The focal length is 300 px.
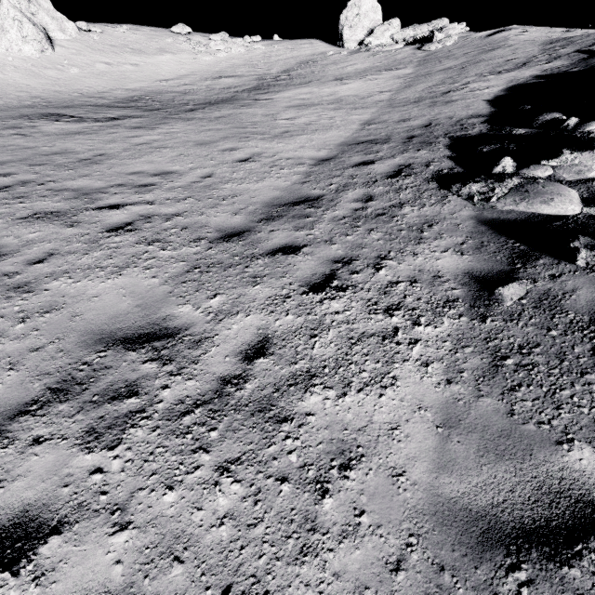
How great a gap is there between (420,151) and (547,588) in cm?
817

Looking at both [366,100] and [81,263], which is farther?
[366,100]

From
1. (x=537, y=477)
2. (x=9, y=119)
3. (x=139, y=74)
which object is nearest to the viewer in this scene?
(x=537, y=477)

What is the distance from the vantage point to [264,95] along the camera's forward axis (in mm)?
15242

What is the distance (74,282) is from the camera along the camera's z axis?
4359mm

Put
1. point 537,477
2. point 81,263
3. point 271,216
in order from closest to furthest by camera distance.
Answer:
point 537,477 < point 81,263 < point 271,216

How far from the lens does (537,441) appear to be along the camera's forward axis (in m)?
2.46

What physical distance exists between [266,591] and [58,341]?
3363 mm

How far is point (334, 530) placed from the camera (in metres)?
2.17

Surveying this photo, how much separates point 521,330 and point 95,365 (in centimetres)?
469

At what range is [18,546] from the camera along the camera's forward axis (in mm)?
2098

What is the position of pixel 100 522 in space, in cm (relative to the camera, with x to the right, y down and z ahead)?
(-145, 167, 220)

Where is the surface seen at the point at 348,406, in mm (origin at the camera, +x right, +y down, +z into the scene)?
(489, 1054, 2869)

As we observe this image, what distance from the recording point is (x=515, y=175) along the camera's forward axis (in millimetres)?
5582

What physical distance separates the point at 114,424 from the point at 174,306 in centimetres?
156

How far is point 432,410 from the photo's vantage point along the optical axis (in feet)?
9.23

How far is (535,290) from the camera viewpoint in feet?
12.0

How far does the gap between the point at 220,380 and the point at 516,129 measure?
370 inches

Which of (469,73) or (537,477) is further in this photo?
(469,73)

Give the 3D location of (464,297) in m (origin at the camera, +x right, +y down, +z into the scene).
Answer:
(2.14, 0.01, 3.81)

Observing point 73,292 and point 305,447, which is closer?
point 305,447

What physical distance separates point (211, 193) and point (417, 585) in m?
6.99

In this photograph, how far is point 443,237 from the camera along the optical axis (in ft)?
15.6
